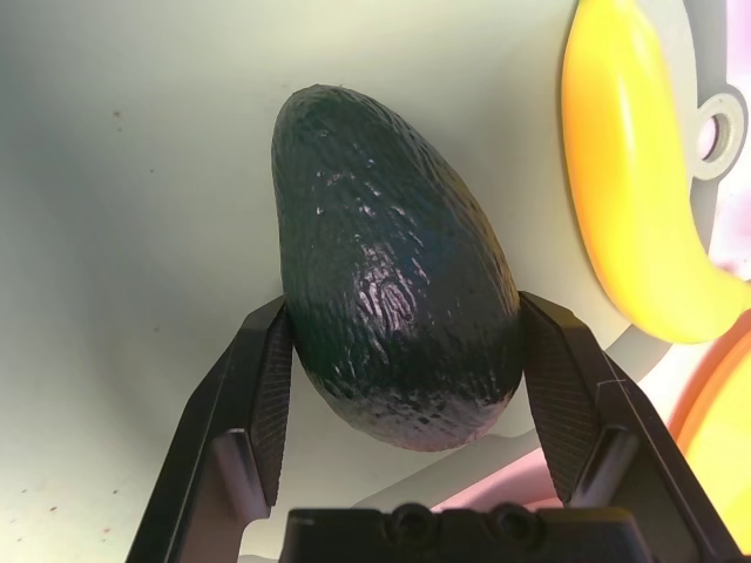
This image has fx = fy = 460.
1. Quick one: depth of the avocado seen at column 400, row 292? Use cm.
9.5 cm.
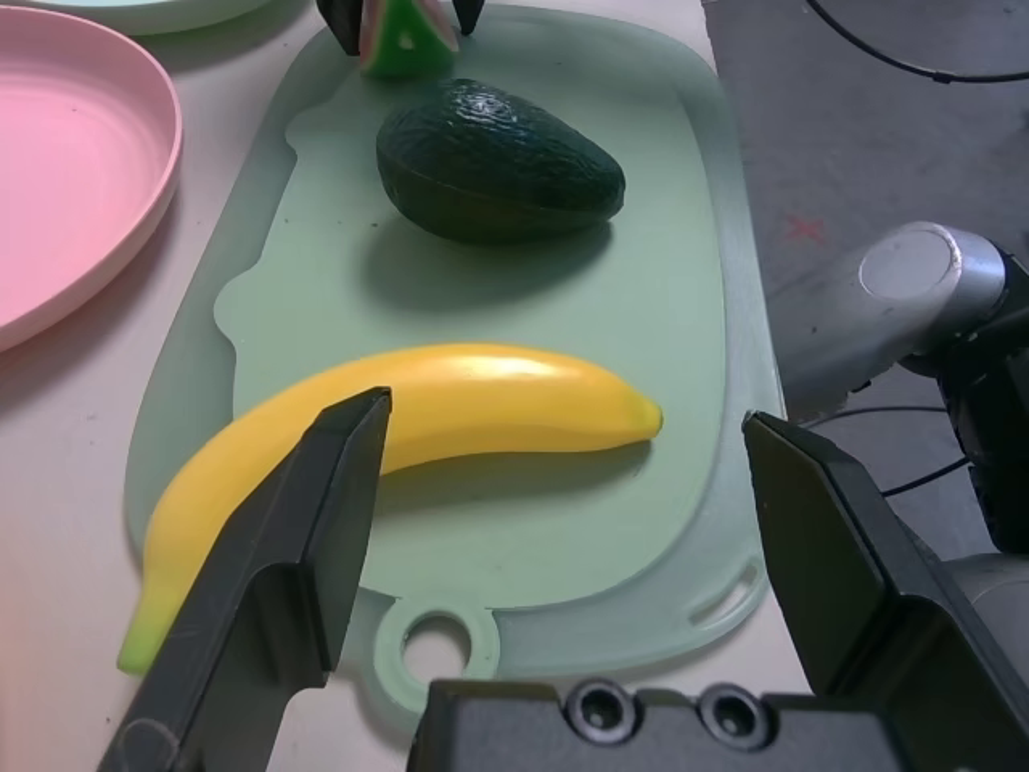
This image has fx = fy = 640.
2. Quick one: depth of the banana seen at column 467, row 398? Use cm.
18.2 cm.
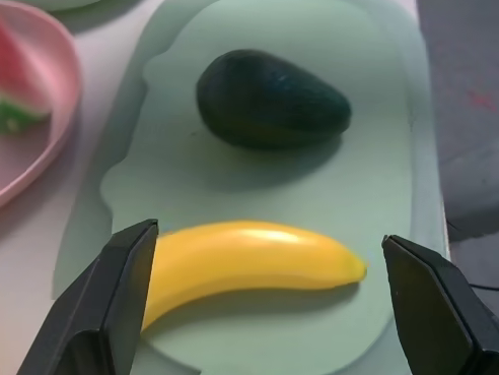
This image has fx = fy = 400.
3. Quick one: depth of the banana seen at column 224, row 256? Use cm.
19.0 cm.
